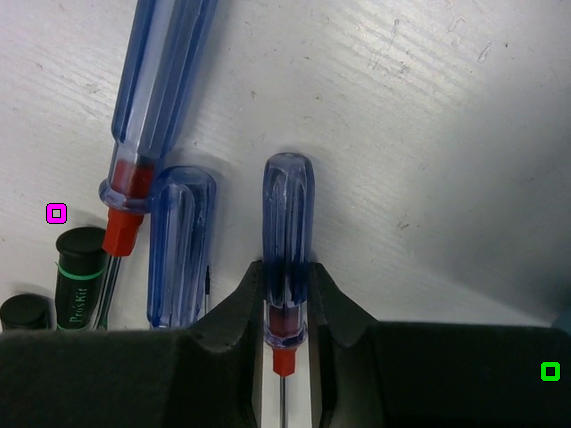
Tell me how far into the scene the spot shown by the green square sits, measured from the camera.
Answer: Estimated at 3.2 cm.
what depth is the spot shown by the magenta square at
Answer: It's 13.8 cm away.
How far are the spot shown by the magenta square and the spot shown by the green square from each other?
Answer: About 15.9 cm.
